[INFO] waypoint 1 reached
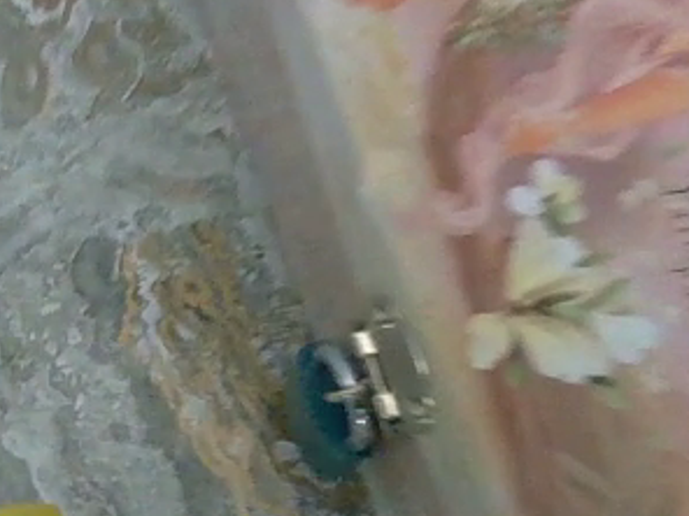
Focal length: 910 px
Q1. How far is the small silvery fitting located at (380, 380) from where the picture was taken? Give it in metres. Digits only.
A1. 0.149

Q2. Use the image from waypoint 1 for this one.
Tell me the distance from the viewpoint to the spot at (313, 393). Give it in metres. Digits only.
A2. 0.176

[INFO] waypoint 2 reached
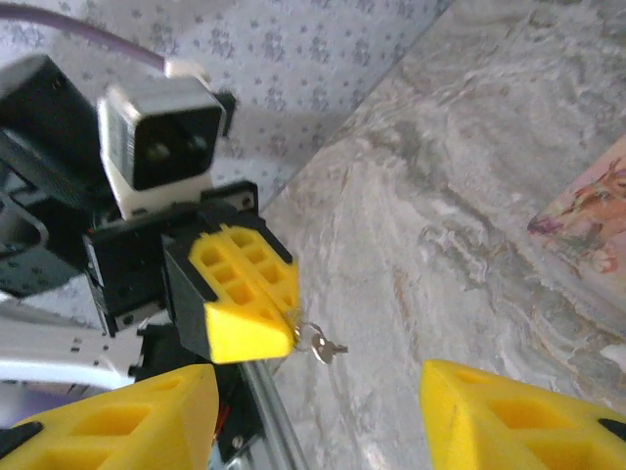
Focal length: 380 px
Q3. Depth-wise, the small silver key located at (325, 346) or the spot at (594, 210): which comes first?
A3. small silver key located at (325, 346)

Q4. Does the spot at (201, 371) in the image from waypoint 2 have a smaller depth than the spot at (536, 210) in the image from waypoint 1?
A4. yes

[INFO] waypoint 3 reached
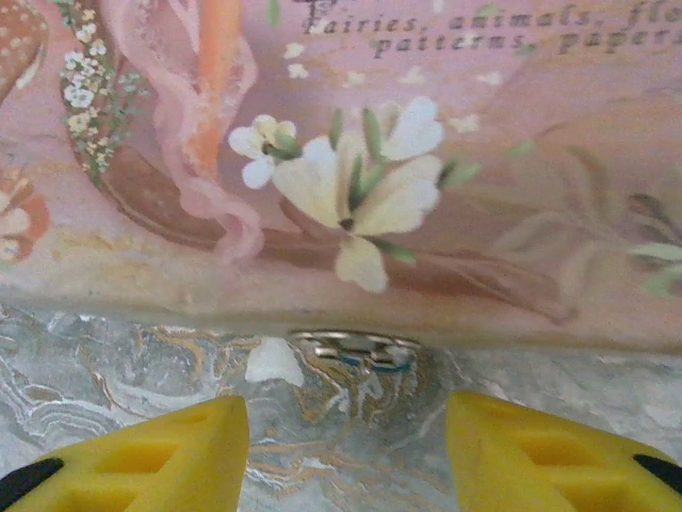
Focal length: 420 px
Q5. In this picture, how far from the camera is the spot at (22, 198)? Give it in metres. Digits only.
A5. 0.076

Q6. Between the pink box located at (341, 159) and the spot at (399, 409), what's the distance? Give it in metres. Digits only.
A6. 0.101

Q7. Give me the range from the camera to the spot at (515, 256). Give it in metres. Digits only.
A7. 0.062

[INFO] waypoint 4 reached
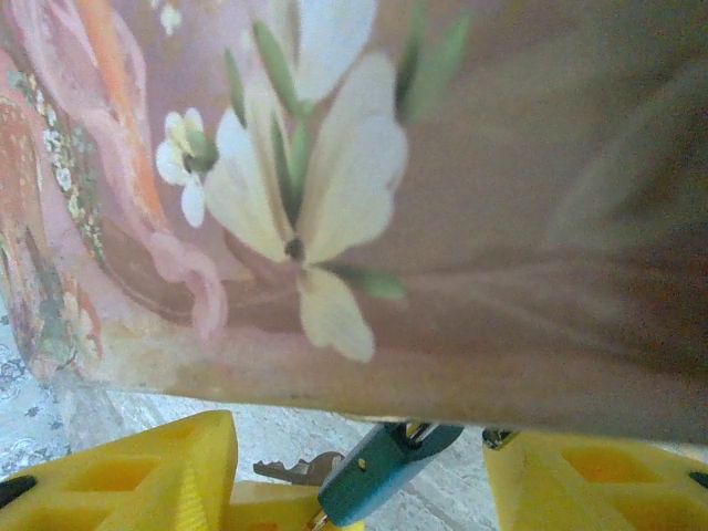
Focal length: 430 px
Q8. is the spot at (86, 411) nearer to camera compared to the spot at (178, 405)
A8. no

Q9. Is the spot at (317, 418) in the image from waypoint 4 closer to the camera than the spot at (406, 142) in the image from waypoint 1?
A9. no

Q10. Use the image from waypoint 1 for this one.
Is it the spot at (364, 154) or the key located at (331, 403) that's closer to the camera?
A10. spot at (364, 154)

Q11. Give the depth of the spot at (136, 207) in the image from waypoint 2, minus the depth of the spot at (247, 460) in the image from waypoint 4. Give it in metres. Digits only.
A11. -0.041

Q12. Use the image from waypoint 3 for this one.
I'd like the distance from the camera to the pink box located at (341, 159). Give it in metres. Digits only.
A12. 0.069

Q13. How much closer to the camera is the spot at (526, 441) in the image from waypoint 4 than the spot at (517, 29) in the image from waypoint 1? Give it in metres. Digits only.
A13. 0.080

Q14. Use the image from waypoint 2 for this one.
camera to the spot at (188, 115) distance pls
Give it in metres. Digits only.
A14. 0.158

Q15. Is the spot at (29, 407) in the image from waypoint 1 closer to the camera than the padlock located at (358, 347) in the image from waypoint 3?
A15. no

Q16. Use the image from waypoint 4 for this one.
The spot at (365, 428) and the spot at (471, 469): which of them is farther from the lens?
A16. spot at (365, 428)

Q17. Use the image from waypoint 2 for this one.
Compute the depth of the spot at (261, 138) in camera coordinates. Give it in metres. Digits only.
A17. 0.715

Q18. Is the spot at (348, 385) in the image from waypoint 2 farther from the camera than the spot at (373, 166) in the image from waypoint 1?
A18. yes

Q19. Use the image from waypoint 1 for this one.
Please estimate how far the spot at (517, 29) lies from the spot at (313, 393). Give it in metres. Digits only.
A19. 0.078

